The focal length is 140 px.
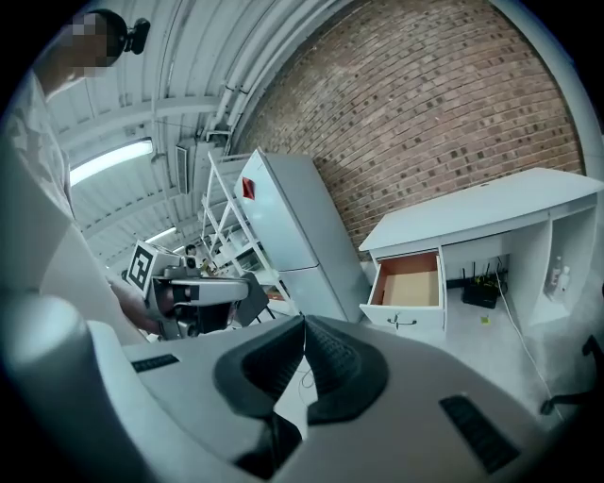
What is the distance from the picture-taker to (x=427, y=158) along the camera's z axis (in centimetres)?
68.7

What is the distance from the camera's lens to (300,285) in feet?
3.727

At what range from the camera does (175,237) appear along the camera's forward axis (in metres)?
3.796

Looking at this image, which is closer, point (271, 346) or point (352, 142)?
point (271, 346)

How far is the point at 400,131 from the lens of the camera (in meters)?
0.713

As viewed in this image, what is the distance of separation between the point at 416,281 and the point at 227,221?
1899 millimetres

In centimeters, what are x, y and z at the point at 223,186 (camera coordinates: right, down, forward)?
(-74.4, -51.9, 114.5)

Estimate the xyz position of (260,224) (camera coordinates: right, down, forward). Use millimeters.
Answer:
(-357, -144, 1105)

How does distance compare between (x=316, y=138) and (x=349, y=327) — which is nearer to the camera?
(x=349, y=327)

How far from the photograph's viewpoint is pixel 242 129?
1626 mm

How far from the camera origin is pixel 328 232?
1098 millimetres

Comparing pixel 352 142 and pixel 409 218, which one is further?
pixel 352 142

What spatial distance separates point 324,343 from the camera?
0.081m

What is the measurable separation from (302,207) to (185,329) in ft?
2.977

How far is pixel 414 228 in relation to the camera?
556mm

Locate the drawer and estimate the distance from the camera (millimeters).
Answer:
(411,288), 572 millimeters

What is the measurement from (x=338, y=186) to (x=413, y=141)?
695mm

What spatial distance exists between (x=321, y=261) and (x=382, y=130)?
3.461 ft
